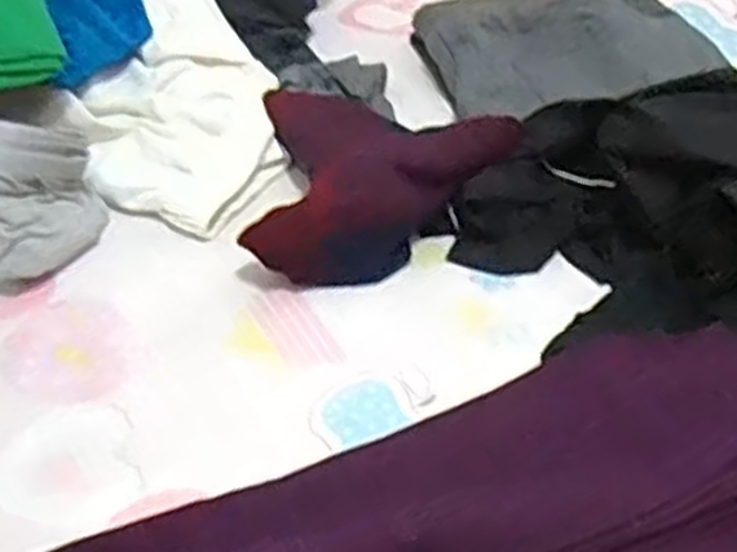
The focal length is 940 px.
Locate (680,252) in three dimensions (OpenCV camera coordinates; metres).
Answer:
(0.218, -0.016, 0.658)

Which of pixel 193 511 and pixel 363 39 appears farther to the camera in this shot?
pixel 363 39

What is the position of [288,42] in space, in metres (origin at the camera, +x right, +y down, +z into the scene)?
(-0.079, -0.234, 0.949)

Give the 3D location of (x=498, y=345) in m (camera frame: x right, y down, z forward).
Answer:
(0.090, 0.049, 0.653)

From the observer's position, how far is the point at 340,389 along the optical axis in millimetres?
643

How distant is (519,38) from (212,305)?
1.301ft

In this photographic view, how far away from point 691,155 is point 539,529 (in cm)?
28.3

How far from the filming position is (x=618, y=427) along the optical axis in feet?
1.896

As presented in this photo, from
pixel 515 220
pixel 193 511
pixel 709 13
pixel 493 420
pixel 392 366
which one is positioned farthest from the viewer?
pixel 709 13

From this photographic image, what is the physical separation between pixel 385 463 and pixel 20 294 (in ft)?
1.128

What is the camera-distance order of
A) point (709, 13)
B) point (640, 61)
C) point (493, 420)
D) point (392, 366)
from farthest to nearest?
point (709, 13), point (640, 61), point (392, 366), point (493, 420)

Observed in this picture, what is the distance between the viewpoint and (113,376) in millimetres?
666

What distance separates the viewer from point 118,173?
0.800 metres

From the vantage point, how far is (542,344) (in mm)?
647

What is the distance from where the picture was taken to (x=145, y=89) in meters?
0.852

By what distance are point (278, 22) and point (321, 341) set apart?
0.418m

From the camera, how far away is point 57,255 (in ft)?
2.372

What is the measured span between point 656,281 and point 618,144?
0.336 ft

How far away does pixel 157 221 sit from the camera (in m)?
0.777

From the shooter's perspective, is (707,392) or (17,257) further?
(17,257)

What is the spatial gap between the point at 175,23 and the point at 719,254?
21.59 inches

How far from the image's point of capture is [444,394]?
626mm

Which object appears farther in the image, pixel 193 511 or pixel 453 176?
pixel 453 176
